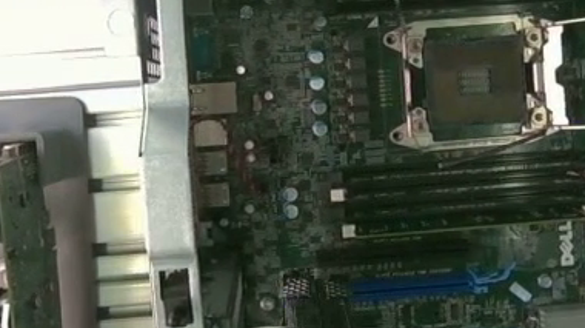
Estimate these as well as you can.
Input: If the image were flipped top to bottom before planning, on which side, right or left, would the square CPU socket appear?
Output: Right
Input: Suppose a half-photo thumbnail must exclude the square CPU socket. Which half, left or right, should it show?
Output: Left
